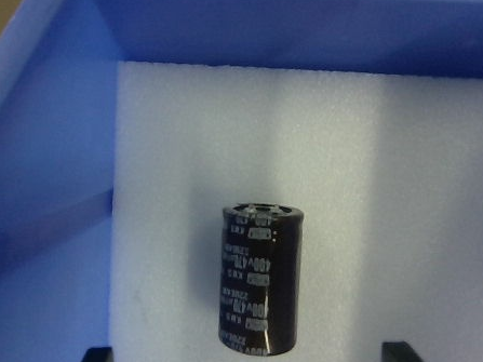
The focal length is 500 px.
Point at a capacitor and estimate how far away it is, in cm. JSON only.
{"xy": [262, 232], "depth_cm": 17.5}
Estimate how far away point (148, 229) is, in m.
0.209
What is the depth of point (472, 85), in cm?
19.0
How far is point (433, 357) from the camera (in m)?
0.201
